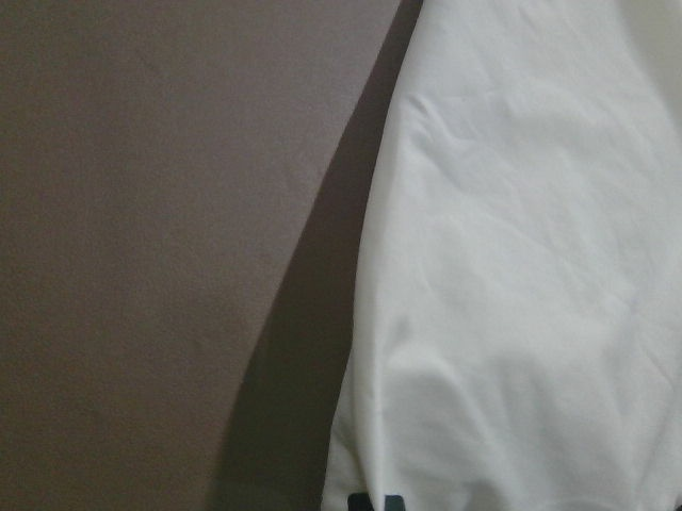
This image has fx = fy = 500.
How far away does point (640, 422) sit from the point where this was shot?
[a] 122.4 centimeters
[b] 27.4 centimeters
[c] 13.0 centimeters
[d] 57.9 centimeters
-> b
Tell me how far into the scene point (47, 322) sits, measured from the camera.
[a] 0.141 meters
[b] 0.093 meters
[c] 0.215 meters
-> a
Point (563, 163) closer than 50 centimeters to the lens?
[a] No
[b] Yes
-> b
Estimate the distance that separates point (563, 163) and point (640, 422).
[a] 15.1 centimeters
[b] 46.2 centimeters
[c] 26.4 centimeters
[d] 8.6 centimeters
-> a
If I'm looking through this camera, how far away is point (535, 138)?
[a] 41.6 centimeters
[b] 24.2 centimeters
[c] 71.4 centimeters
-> b
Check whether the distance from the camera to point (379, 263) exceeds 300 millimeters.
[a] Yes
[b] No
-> b
